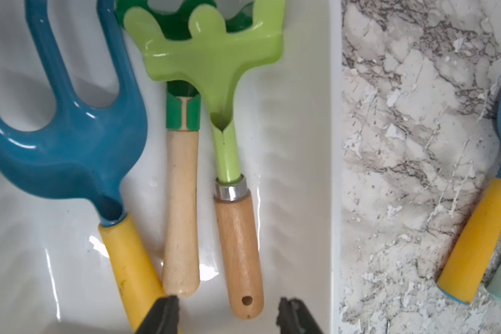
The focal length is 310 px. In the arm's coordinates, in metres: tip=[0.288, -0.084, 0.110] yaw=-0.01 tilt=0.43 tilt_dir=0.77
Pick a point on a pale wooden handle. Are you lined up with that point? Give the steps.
Pale wooden handle: pixel (181, 212)
Spot straight below the gripper: (182, 211)
Offset right in the picture: about 0.000 m
Offset up in the picture: about -0.001 m
Picture right, in the arm's axes = (cos(yaw), sin(yaw)) = (cos(-0.01), sin(-0.01)) = (1.000, -0.010)
Picture up, in the arm's axes = (-sin(yaw), cos(yaw)) = (0.010, 1.000)
Move = offset right * picture right + offset up * picture up = 0.000 * (1.000, -0.010) + (-0.001) * (0.010, 1.000) = (0.000, -0.001) m
Goal = tip + move = (0.288, -0.084) + (0.000, -0.001) = (0.288, -0.085) m
Length of the move = sqrt(0.000^2 + (-0.001)^2) = 0.001 m
Lined up (within 0.02 m)? 0.001 < 0.02, so yes
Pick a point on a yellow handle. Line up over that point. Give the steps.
Yellow handle: pixel (136, 268)
Spot straight below the gripper: (182, 211)
Offset right in the picture: about -0.026 m
Offset up in the picture: about -0.024 m
Picture right, in the arm's axes = (cos(yaw), sin(yaw)) = (cos(-0.01), sin(-0.01)) = (1.000, -0.010)
Picture up, in the arm's axes = (-sin(yaw), cos(yaw)) = (0.010, 1.000)
Move = offset right * picture right + offset up * picture up = -0.026 * (1.000, -0.010) + (-0.024) * (0.010, 1.000) = (-0.026, -0.024) m
Goal = tip + move = (0.288, -0.084) + (-0.026, -0.024) = (0.262, -0.108) m
Length of the move = sqrt((-0.026)^2 + (-0.024)^2) = 0.035 m
Lined up to begin with (within 0.02 m)? 0.035 >= 0.02, so no
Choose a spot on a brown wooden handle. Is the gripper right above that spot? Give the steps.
Brown wooden handle: pixel (238, 240)
Spot straight below the gripper: (182, 211)
Offset right in the picture: about 0.031 m
Offset up in the picture: about -0.019 m
Picture right, in the arm's axes = (cos(yaw), sin(yaw)) = (cos(-0.01), sin(-0.01)) = (1.000, -0.010)
Picture up, in the arm's axes = (-sin(yaw), cos(yaw)) = (0.010, 1.000)
Move = offset right * picture right + offset up * picture up = 0.031 * (1.000, -0.010) + (-0.019) * (0.010, 1.000) = (0.031, -0.019) m
Goal = tip + move = (0.288, -0.084) + (0.031, -0.019) = (0.319, -0.103) m
Length of the move = sqrt(0.031^2 + (-0.019)^2) = 0.036 m
Lined up (within 0.02 m)? 0.036 >= 0.02, so no
